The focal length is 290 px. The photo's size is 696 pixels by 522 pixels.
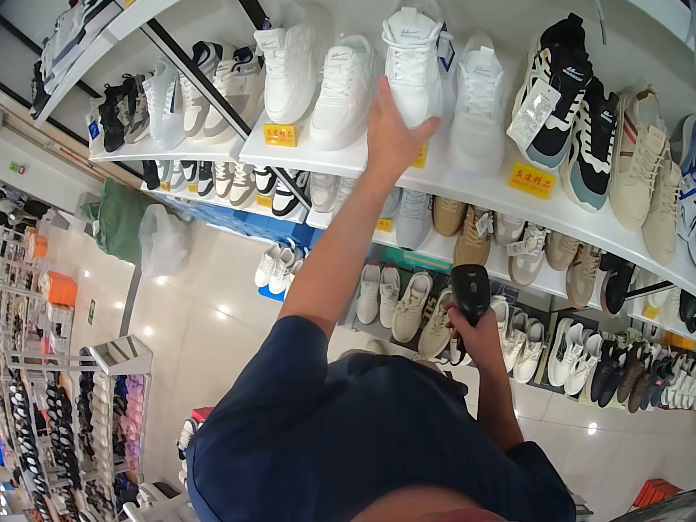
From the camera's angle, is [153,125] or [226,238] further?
[226,238]

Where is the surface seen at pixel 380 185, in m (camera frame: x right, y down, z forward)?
(0.044, -0.103, 0.380)

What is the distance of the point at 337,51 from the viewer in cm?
40.4

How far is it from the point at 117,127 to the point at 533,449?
1.416 metres

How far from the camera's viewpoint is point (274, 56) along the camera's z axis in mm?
386

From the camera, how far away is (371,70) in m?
0.453

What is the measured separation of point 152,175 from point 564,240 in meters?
1.694

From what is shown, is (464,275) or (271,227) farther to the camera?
(271,227)

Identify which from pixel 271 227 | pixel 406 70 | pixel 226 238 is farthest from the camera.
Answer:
pixel 226 238

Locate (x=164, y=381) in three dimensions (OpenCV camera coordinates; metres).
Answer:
(-1.427, 0.909, 1.738)

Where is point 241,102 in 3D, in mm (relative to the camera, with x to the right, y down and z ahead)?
(-238, -356, 539)

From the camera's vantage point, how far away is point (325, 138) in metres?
0.456

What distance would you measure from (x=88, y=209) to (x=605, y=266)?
285.5 cm

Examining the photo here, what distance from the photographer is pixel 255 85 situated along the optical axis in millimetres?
551

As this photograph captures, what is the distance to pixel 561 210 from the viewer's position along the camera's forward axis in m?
0.375

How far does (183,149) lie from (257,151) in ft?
0.844

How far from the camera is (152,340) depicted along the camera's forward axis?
6.235 feet

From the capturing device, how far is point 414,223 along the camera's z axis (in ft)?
2.528

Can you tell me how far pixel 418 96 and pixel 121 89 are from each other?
3.234 feet

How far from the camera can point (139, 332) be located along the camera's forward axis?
77.58 inches

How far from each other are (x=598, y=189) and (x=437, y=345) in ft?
2.563

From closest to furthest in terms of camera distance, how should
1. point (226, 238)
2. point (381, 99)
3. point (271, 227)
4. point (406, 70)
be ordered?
point (406, 70) < point (381, 99) < point (271, 227) < point (226, 238)

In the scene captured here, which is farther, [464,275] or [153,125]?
[153,125]
